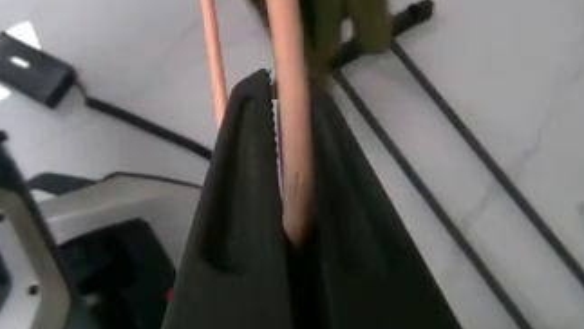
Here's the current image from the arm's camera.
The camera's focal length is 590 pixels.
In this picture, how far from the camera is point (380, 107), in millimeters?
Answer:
approx. 1230 mm
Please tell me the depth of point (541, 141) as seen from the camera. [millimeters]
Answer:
approx. 1213 mm
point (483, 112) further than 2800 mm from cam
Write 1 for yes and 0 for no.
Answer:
0
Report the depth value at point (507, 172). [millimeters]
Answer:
approx. 1189 mm
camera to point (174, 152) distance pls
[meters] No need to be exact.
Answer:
approx. 1.18 m
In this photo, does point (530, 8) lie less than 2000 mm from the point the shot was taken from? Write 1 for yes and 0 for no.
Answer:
1
